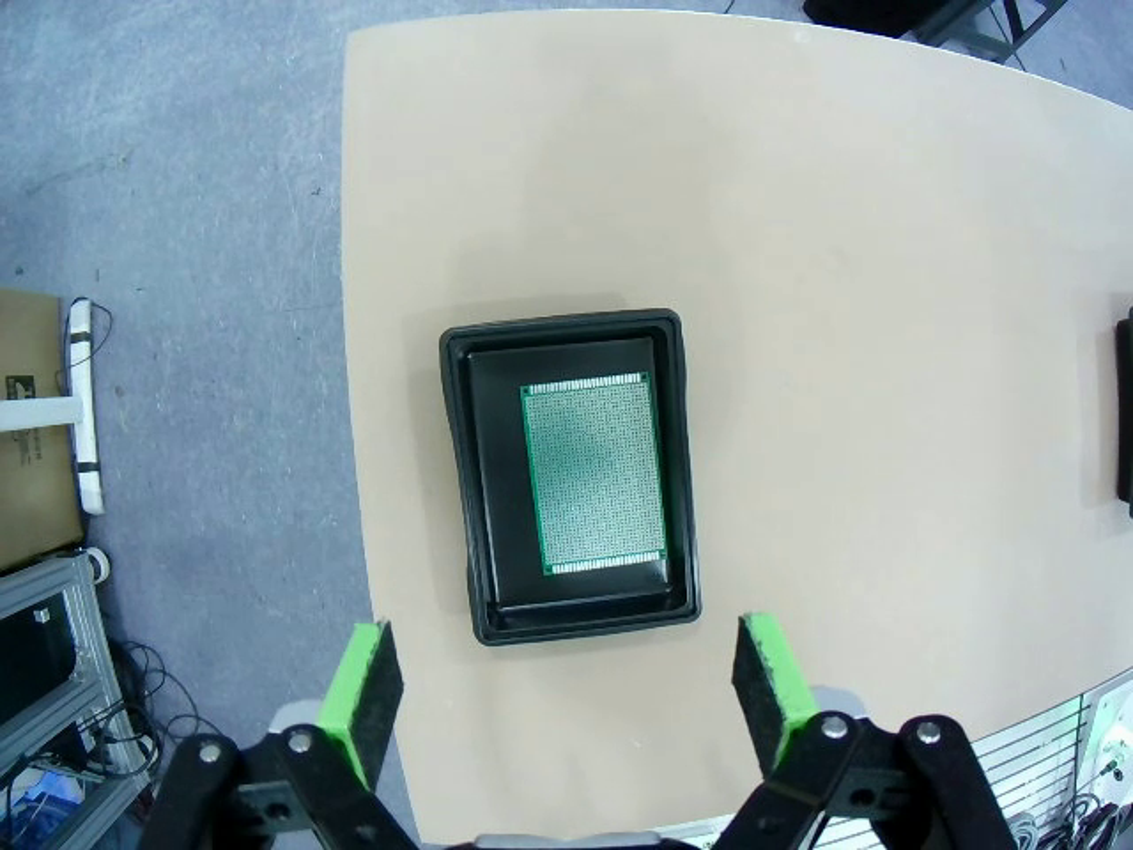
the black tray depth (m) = 0.38
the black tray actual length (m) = 0.19
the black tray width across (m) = 0.13
